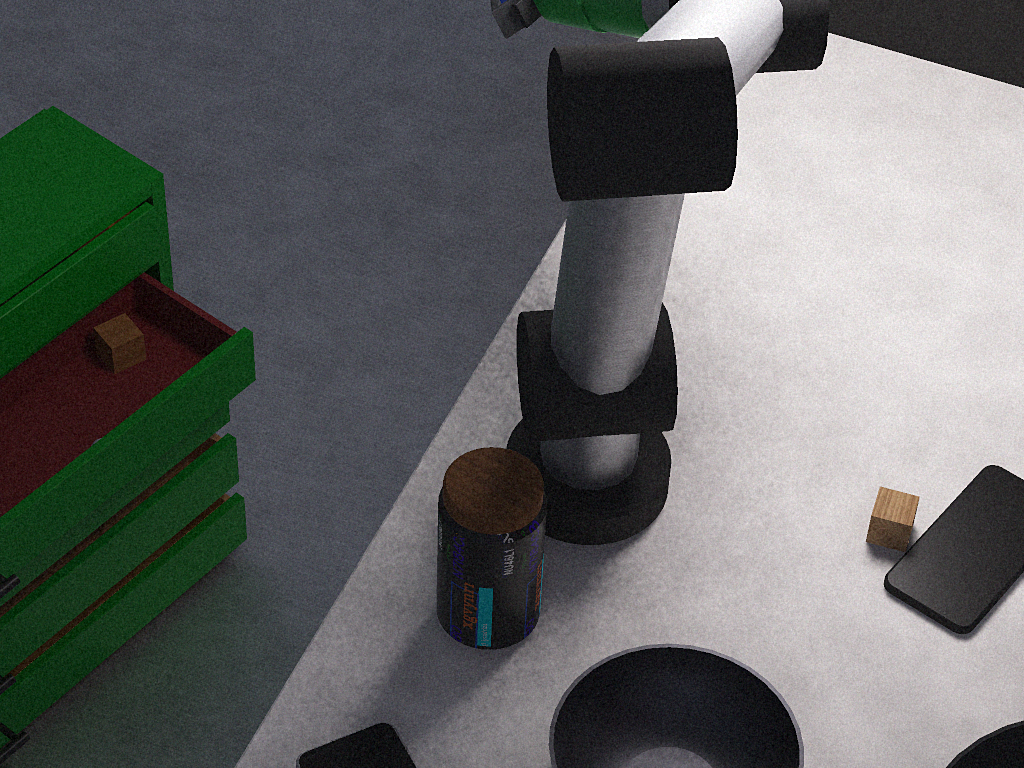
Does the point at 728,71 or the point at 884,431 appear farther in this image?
the point at 884,431

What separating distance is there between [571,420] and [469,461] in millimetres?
88

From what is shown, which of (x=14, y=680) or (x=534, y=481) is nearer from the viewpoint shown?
(x=534, y=481)

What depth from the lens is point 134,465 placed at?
8.260ft

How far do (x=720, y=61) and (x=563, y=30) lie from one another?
2.057 metres

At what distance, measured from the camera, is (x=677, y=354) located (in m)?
1.933

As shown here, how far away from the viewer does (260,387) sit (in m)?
3.025

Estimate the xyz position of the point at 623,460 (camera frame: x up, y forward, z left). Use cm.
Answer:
(-5.4, 178.1, -7.8)

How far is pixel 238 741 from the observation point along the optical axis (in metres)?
2.676

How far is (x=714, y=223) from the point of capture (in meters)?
2.034

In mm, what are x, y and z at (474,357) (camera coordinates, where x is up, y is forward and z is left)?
(32, 3070, 45)

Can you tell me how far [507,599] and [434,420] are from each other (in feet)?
4.309

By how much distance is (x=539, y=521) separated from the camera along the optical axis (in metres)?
1.659

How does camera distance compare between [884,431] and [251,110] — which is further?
[251,110]

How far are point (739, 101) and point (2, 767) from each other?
3.569 feet

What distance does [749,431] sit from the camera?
188.1 cm

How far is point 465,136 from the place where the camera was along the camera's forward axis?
3.345 meters

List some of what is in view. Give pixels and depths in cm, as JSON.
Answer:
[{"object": "jar", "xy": [490, 548], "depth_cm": 164.9}, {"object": "block", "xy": [892, 519], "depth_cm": 178.9}]
